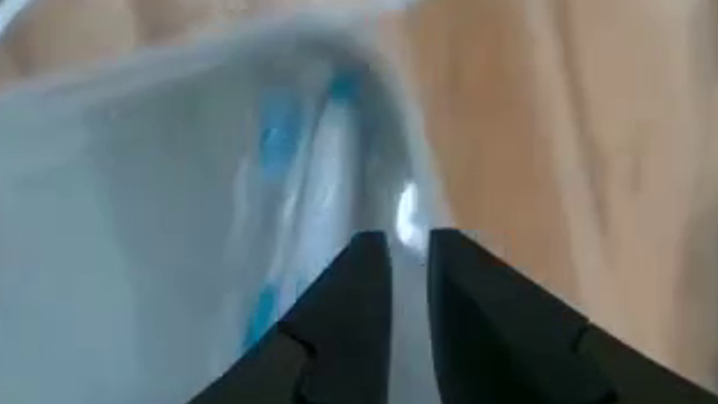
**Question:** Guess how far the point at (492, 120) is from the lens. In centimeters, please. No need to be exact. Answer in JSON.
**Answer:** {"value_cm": 23}

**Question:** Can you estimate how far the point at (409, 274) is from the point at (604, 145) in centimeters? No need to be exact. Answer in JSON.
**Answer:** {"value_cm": 7}

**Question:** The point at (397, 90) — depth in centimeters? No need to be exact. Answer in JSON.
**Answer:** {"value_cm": 23}

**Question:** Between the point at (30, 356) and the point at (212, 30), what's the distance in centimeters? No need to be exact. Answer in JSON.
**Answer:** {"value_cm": 13}

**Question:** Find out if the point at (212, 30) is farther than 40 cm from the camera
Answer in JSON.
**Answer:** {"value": false}

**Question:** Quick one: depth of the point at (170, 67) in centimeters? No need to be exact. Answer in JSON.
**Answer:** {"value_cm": 24}

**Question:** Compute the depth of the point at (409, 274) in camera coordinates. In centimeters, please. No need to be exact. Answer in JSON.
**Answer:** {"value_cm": 24}

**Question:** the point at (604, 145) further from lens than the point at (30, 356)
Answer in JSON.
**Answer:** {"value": false}

